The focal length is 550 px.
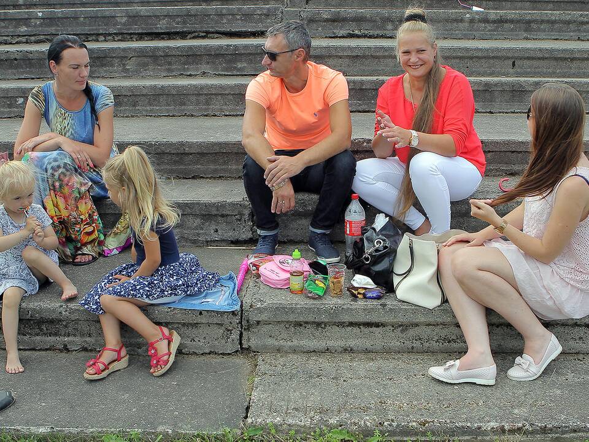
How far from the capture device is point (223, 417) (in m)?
2.43

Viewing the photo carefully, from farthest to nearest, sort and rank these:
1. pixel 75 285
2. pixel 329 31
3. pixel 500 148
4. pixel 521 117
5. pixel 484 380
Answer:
pixel 329 31 > pixel 521 117 > pixel 500 148 > pixel 75 285 > pixel 484 380

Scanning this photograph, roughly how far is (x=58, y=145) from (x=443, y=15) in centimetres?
431

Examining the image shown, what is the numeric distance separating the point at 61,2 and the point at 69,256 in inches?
176

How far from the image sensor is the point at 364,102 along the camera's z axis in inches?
194

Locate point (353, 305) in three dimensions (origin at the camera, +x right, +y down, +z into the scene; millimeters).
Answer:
(304, 434, 2814)

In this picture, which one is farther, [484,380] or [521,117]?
[521,117]

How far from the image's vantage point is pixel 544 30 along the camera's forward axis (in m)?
5.82

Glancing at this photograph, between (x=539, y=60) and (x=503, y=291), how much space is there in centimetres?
344

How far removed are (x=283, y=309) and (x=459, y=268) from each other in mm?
901

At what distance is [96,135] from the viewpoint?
3596 millimetres

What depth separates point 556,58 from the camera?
17.0ft

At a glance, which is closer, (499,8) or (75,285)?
(75,285)

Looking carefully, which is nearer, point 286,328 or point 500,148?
point 286,328

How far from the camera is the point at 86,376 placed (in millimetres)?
2691

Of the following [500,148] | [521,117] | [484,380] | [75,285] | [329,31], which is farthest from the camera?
[329,31]

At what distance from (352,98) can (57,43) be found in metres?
2.51

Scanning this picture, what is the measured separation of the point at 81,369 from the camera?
280cm

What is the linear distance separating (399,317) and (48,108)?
8.57 ft

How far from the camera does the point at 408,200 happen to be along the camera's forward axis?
3349 mm

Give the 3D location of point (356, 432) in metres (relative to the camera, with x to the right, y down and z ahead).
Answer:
(0.26, 0.90, 2.33)

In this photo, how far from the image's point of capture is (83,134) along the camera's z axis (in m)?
3.61

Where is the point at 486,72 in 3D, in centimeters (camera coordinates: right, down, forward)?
(183, -141, 520)
